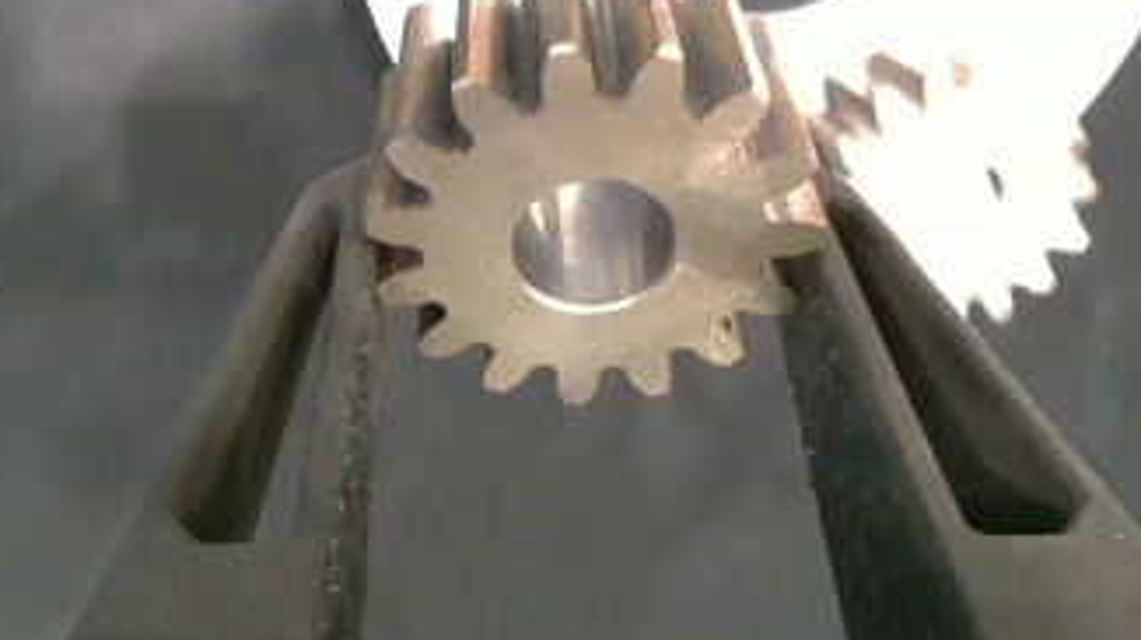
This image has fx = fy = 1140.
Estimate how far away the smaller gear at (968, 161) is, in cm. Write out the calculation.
Real size ≈ 4.0 cm
Edge pixels: (879, 58), (1048, 254)
Size in the image = sqrt((1048 - 879)^2 + (254 - 58)^2) = 259 px
Depth = focal length * real size / size in the image = 1140 * 4.0 / 259 = 17.6 cm
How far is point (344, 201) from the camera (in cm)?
11.2
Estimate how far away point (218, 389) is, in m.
0.088
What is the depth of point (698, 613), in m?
0.243
